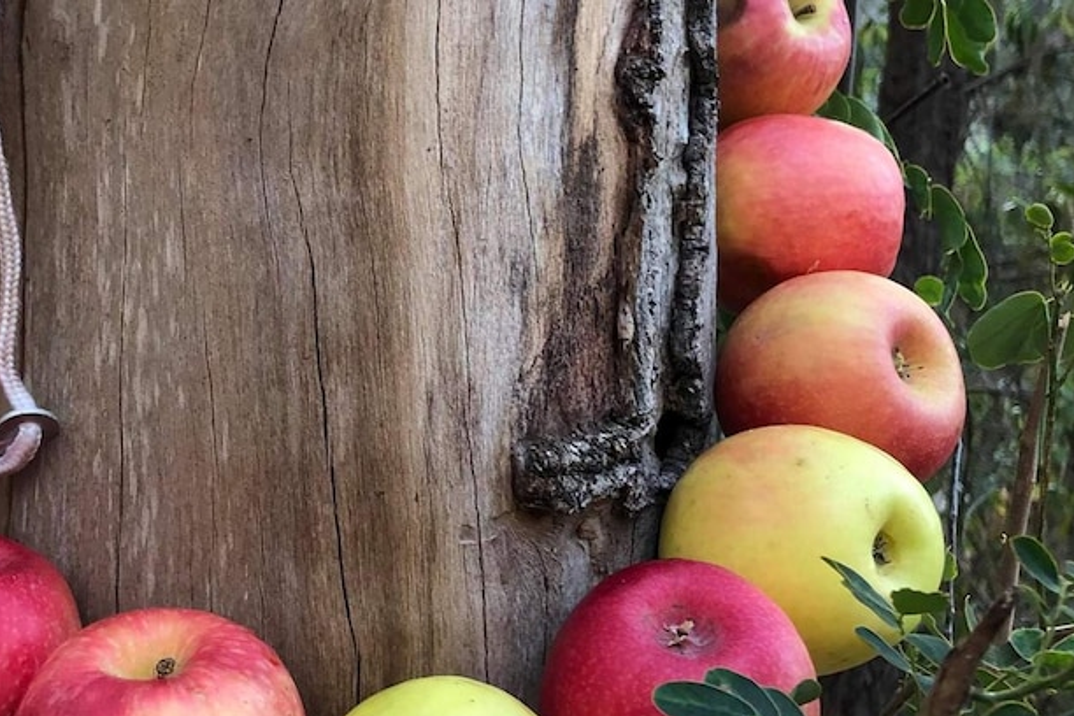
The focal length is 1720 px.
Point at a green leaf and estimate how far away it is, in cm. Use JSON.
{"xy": [701, 706], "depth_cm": 38.8}
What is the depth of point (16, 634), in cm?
42.5
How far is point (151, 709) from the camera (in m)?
0.393
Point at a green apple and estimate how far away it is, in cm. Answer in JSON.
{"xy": [804, 527], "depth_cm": 44.3}
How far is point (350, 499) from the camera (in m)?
0.436
